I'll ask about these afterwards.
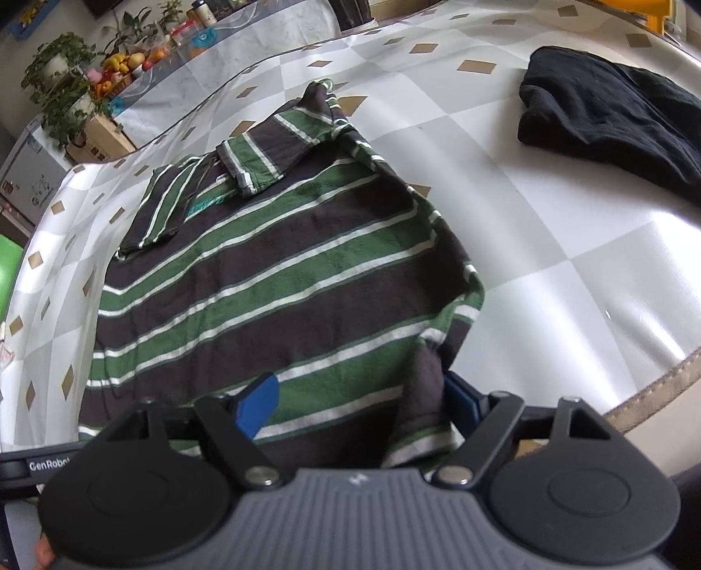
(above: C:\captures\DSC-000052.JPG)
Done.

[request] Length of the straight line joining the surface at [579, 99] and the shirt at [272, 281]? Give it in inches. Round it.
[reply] 12 in.
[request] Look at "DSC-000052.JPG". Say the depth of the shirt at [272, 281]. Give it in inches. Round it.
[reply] 9 in.
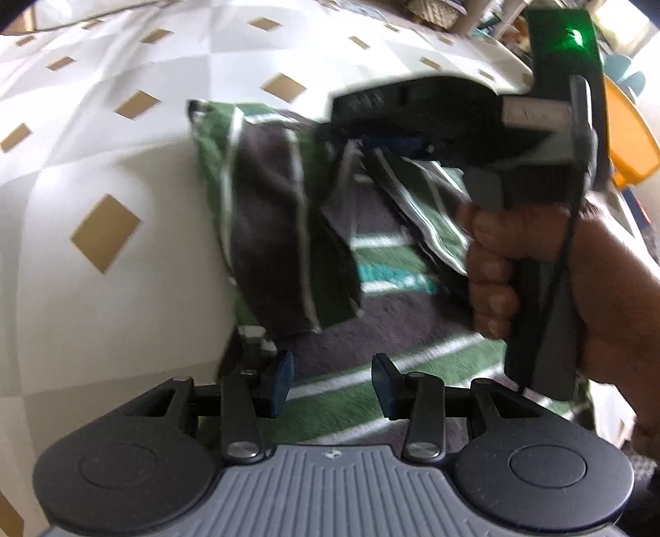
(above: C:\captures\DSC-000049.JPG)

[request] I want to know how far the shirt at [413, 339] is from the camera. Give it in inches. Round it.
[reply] 8 in.
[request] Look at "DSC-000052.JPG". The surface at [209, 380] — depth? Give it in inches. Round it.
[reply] 8 in.
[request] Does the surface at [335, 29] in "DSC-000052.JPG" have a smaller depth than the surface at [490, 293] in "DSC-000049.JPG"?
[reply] Nope.
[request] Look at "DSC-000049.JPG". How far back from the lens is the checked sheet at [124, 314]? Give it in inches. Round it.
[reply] 6 in.
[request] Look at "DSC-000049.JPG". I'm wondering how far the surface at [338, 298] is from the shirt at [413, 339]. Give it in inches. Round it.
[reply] 2 in.
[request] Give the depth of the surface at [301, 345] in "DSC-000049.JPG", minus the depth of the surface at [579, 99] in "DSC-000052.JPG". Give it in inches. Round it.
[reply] -1 in.
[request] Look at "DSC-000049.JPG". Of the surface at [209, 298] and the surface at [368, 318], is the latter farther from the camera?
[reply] Yep.
